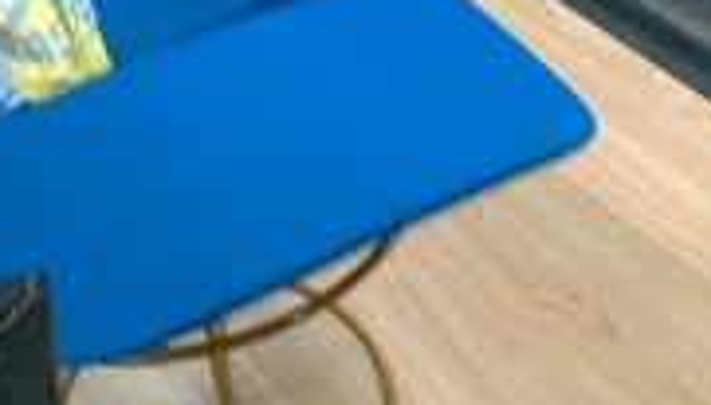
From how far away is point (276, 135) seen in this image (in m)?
0.164

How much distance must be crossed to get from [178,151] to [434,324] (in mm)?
280

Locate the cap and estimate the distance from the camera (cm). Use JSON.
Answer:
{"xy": [210, 92], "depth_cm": 17.5}

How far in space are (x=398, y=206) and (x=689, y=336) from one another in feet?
1.083

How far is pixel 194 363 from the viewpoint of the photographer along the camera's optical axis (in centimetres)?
40.7

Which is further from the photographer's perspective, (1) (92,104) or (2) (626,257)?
(2) (626,257)

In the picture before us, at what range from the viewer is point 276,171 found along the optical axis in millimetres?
157

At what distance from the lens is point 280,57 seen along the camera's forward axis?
181 mm

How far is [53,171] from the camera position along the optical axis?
0.177m

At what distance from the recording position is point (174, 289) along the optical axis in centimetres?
14.6

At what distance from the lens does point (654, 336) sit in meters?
0.426

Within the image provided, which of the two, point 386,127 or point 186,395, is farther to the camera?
point 186,395

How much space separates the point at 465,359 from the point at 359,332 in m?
0.054

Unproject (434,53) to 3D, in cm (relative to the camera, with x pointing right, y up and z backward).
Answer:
(1.7, 3.2, -18.6)

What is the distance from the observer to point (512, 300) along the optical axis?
438mm

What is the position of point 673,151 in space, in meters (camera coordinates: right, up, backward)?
(0.195, 0.031, -0.520)

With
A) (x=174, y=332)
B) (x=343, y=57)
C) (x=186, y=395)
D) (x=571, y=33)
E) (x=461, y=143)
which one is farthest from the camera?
(x=571, y=33)

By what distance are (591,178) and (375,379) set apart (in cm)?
18.7
